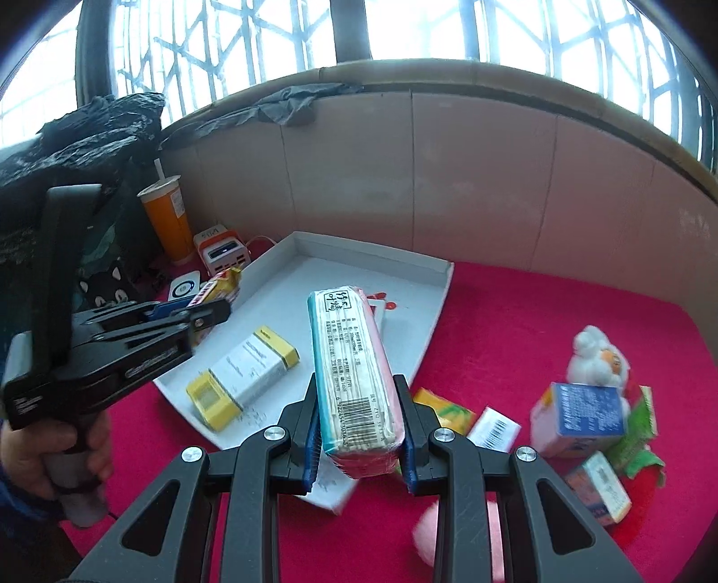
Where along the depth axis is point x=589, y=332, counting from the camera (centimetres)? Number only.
19.7
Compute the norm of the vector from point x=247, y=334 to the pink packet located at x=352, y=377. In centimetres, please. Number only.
26.3
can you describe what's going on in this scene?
a black gripper is holding up a long wrapped packet over a table with a bright pinkish-red cover. there's a white tray and a bunch of small boxes, packets and toys on the table, and a hand on the left is holding another black gripper. behind it all is a curved pale wall with bright windows above.
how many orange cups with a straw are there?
there's one orange cup with a straw.
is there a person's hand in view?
yes, there's a hand at the left edge holding a black device.
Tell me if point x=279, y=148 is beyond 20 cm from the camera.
Yes
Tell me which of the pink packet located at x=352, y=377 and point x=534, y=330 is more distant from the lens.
point x=534, y=330
